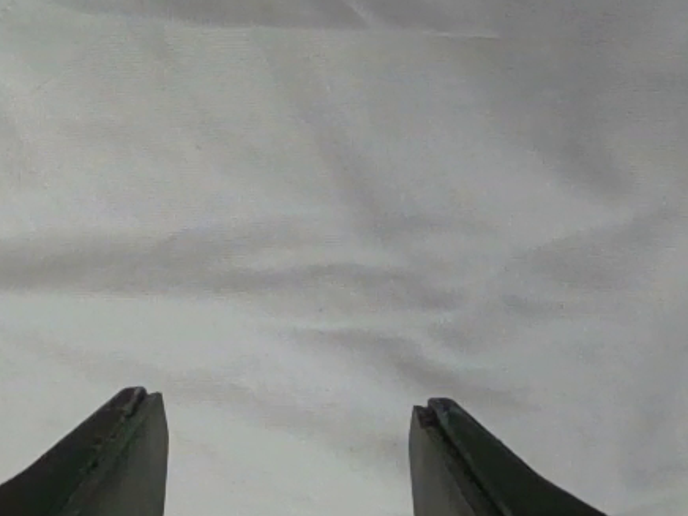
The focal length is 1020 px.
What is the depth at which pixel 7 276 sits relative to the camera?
0.785ft

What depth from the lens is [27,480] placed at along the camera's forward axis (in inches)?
4.11

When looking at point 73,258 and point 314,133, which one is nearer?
point 314,133

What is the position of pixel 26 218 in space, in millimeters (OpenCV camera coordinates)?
(-72, -9, 226)

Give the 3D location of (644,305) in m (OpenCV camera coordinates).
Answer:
(0.059, 0.009, 0.204)

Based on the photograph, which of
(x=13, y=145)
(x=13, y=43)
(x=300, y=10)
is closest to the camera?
(x=300, y=10)

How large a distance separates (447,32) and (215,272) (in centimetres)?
7.9

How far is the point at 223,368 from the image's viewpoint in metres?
0.242

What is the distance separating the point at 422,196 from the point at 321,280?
1.26 inches

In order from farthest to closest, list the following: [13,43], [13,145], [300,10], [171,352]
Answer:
[171,352]
[13,145]
[13,43]
[300,10]

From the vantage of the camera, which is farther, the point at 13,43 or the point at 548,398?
the point at 548,398

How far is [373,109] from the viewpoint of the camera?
0.191 meters

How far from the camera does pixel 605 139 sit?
18.4cm

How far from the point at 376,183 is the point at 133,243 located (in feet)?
0.193

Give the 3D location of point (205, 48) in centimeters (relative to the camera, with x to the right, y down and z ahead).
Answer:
(-2.6, -3.9, 19.1)

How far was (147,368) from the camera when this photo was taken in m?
0.248

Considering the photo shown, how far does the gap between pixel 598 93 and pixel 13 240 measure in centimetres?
13.3

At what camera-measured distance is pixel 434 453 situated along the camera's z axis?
0.398 ft

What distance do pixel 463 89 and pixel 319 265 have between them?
5.2 centimetres

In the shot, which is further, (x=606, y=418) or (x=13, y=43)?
(x=606, y=418)

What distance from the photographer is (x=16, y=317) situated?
0.812ft

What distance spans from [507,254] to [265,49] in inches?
2.45

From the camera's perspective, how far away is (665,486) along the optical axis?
0.234 meters
